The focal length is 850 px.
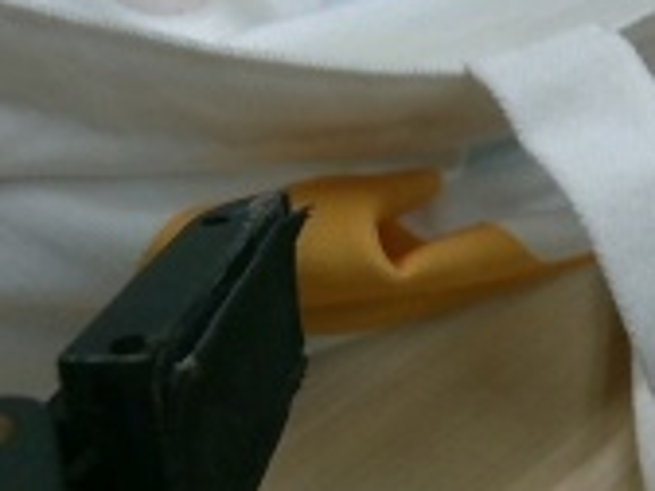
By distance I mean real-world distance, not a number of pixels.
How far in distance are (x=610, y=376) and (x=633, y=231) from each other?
98 millimetres

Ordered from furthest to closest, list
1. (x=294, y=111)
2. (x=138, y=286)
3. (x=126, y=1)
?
(x=126, y=1) → (x=294, y=111) → (x=138, y=286)

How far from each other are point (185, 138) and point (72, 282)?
0.03 metres

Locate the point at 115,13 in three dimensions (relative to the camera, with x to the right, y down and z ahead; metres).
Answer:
(-0.040, -0.045, 0.173)

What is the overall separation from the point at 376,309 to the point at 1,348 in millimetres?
66

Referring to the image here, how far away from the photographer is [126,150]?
145 millimetres

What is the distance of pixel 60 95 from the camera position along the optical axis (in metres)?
0.14

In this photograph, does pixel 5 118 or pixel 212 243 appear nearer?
pixel 212 243

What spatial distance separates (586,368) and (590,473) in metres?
0.03

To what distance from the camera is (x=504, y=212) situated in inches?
5.93

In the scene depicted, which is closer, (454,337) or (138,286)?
(138,286)

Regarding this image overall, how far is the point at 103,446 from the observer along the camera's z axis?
73mm

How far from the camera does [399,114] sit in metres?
0.14

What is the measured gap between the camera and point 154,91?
0.13 meters

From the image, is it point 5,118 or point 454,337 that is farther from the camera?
point 454,337

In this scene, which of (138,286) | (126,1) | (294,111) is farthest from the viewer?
(126,1)

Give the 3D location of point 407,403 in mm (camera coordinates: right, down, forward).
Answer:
(19, 36, 197)

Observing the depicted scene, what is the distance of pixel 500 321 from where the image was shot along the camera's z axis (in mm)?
210

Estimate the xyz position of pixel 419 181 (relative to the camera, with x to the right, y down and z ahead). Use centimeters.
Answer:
(1.6, -1.1, 14.8)

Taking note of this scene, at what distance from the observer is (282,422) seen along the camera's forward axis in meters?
0.10

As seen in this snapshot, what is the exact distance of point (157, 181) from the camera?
145mm

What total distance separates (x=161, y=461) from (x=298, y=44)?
3.61 inches
